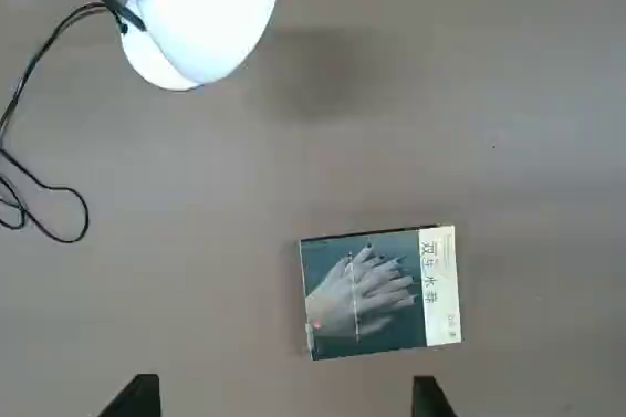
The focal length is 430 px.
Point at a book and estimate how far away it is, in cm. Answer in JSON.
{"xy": [382, 291], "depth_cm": 57.8}
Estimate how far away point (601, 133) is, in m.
0.570
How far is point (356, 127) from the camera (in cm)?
57.2
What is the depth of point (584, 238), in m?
0.589
